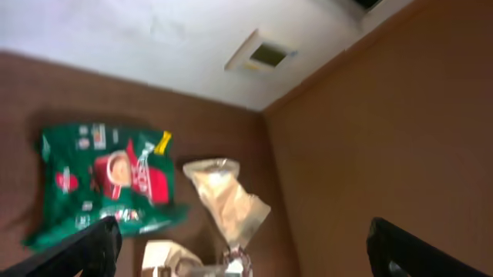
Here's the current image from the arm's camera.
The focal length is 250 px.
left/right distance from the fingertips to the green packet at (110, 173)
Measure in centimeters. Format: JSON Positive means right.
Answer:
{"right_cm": -20.9}
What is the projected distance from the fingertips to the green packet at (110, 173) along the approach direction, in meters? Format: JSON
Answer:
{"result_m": 0.254}
